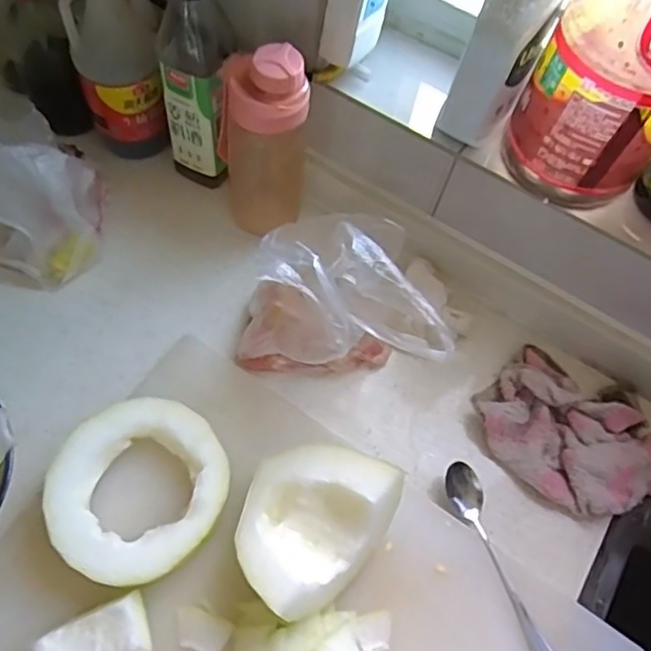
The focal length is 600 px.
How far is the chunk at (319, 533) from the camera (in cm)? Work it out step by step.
Endpoints: (351, 449), (282, 620)
Physical span ≈ 14.2 cm
Span in pixels = sqrt((351 - 282)^2 + (620 - 449)^2) = 184 px
Distance from the camera = focal length * physical span / span in pixels = 600 * 14.2 / 184 = 46.3 cm
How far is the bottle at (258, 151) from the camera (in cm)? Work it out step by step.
Endpoints: (265, 44), (262, 236)
Physical span ≈ 17.8 cm
Span in pixels = sqrt((265 - 262)^2 + (236 - 44)^2) = 192 px
Distance from the camera = focal length * physical span / span in pixels = 600 * 17.8 / 192 = 55.6 cm
